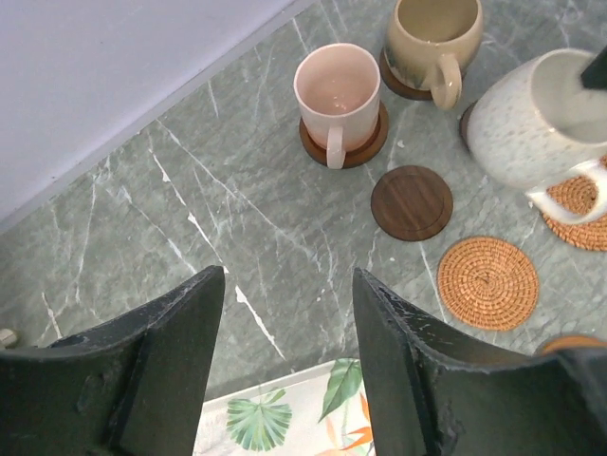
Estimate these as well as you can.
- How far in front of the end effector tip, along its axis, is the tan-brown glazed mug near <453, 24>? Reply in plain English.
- The gripper's remaining advance to be level with the tan-brown glazed mug near <453, 24> is 14.6 in.
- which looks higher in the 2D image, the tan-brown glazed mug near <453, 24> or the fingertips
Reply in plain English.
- The tan-brown glazed mug near <453, 24> is higher in the 2D image.
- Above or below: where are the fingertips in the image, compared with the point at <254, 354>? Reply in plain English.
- In the image, the fingertips are above the point at <254, 354>.
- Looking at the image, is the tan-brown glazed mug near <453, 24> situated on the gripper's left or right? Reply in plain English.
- Relative to the end effector, the tan-brown glazed mug near <453, 24> falls on the right.
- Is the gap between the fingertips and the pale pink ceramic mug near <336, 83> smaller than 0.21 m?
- no
